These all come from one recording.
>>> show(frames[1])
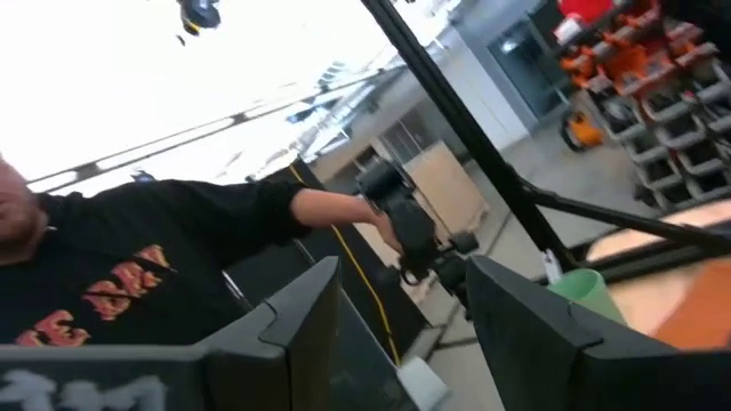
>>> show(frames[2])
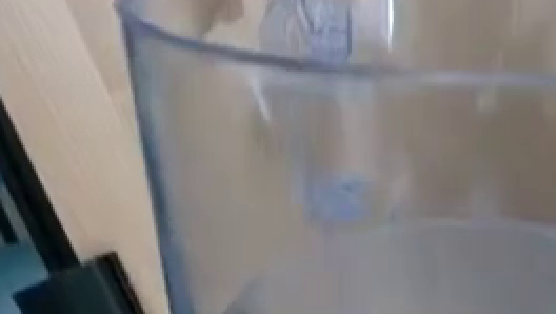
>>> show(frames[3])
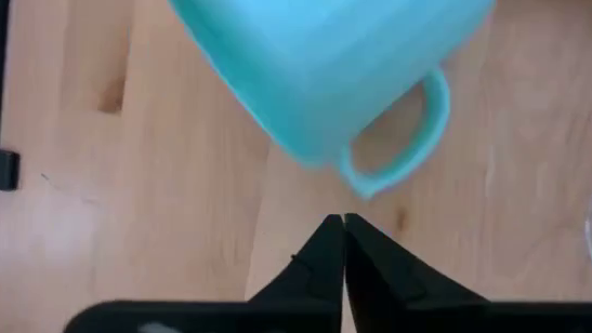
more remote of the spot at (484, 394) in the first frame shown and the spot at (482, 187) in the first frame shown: spot at (482, 187) in the first frame shown
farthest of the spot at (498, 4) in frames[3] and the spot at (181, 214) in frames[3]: spot at (181, 214) in frames[3]
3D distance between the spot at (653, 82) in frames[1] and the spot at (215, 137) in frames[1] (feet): 10
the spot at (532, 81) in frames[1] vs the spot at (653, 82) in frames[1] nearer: spot at (653, 82) in frames[1]
